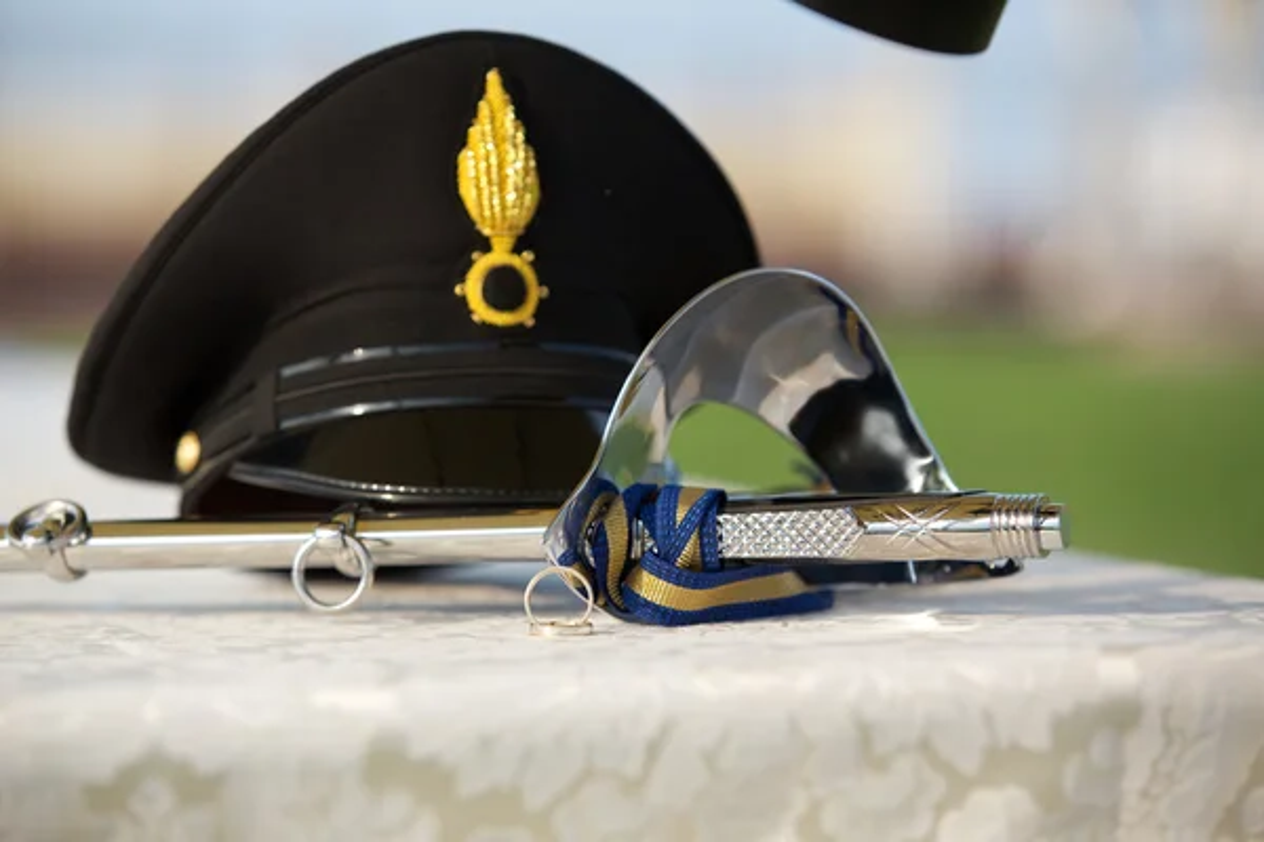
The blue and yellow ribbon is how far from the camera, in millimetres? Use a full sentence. From where the picture was taken, the blue and yellow ribbon is about 727 millimeters away.
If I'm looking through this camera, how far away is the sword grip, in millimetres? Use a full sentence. The estimated depth of the sword grip from the camera is 716 millimeters.
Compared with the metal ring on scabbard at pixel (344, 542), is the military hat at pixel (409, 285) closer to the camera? no
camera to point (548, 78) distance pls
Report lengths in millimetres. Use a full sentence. Point (548, 78) has a depth from the camera of 930 millimeters.
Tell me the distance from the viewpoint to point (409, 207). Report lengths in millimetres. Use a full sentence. The distance from the camera to point (409, 207) comes out to 921 millimeters.
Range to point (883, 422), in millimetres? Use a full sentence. The depth of point (883, 422) is 813 millimeters.
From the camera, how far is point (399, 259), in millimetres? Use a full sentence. From the lens, point (399, 259) is about 921 millimeters away.
